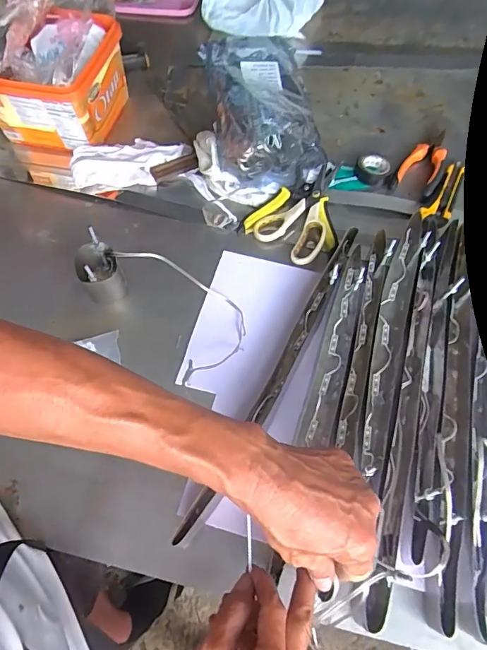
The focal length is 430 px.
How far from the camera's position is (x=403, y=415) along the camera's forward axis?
1.588ft

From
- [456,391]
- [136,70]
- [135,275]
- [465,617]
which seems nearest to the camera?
[465,617]

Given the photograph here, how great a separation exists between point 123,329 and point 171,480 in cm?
20.0

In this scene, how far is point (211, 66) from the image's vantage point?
75.0cm

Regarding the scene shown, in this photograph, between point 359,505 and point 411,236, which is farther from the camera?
point 411,236

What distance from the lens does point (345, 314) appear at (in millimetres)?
543

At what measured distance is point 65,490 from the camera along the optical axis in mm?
476

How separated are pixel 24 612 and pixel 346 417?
1.152ft

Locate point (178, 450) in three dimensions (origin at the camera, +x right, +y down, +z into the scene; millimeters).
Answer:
(-42, 80, 274)

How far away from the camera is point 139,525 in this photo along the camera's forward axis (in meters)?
0.46

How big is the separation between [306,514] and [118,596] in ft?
3.39

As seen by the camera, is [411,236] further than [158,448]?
Yes

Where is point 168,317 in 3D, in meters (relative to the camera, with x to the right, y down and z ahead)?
(-0.097, -0.010, 0.552)

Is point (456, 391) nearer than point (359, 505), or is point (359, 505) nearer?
point (359, 505)

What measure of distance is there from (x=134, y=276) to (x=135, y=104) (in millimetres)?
373

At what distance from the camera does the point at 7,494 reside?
46.5cm

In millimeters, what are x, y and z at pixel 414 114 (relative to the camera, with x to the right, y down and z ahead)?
(288, -353, 719)

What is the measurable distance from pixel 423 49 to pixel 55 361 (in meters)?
0.88

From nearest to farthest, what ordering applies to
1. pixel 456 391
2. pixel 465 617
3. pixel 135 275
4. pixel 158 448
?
1. pixel 158 448
2. pixel 465 617
3. pixel 456 391
4. pixel 135 275

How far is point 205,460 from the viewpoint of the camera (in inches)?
10.91

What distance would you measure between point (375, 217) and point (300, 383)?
271mm

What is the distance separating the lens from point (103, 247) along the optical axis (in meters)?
0.56

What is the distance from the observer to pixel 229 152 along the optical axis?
0.59m
